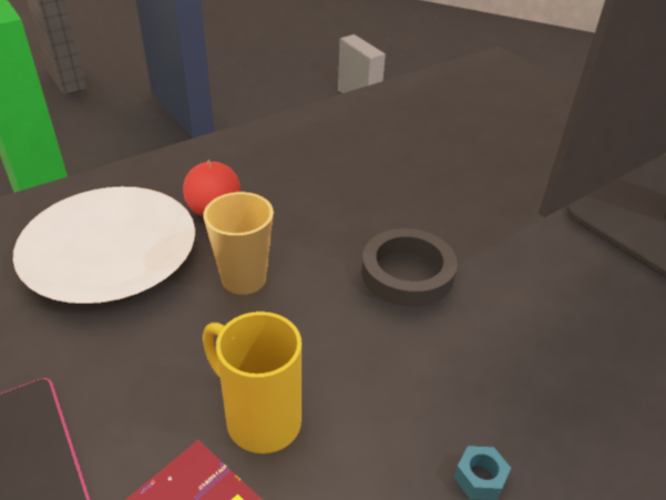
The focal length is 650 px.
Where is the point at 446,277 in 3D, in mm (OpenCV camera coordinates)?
(123, 31, 724)

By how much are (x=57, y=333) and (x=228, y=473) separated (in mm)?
262

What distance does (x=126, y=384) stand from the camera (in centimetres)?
62.8

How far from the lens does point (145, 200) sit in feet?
2.705

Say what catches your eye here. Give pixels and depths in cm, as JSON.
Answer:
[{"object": "cup", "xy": [241, 248], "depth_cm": 67.1}, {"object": "nut", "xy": [477, 483], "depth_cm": 54.3}, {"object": "mug", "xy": [258, 397], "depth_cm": 52.3}]

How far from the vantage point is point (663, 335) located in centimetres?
70.4

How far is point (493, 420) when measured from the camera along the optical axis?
615mm

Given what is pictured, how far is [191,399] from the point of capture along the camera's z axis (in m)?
0.618

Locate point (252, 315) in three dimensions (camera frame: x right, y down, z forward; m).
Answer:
(-0.069, 0.056, 0.554)

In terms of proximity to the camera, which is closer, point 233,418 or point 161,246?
point 233,418

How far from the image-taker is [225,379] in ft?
1.729

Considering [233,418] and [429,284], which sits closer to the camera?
[233,418]

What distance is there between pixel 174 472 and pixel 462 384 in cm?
28.7

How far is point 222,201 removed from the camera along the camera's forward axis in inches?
27.74

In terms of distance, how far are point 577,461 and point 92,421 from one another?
1.450ft

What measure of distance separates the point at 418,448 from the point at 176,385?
0.782 ft

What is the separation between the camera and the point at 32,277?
2.328 ft
